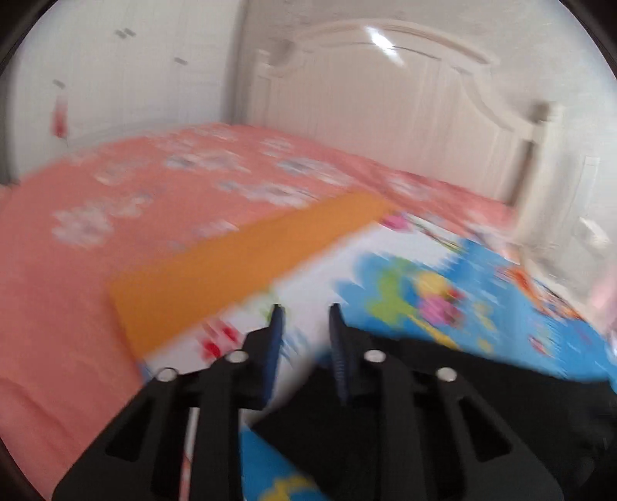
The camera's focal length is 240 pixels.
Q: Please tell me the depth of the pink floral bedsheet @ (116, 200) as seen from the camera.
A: About 415 mm from the camera.
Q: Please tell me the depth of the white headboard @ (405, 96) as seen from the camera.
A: About 744 mm from the camera.
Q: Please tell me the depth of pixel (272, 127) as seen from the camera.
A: About 1247 mm from the camera.
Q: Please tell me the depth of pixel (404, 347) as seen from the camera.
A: About 223 mm from the camera.
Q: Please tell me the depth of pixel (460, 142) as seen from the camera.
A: About 682 mm from the camera.
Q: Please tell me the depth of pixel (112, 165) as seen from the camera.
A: About 565 mm from the camera.
